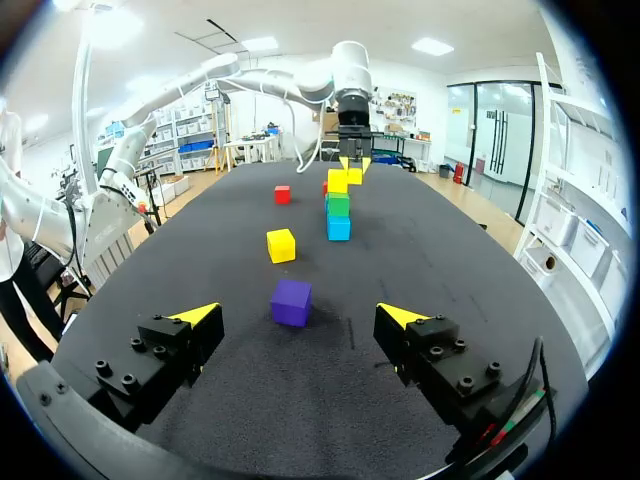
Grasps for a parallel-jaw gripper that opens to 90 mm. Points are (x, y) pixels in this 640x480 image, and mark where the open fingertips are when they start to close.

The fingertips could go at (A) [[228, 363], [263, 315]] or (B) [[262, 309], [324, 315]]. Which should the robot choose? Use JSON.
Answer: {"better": "B", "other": "finger_hits_object"}

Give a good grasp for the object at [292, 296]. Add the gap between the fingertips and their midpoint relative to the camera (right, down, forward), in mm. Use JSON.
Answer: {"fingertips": [[267, 304], [320, 314]], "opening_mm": 52, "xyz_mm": [-12, 72, 188]}

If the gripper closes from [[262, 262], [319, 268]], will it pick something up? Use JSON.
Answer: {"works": false, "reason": "slips"}

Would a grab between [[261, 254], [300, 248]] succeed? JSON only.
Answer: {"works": true}

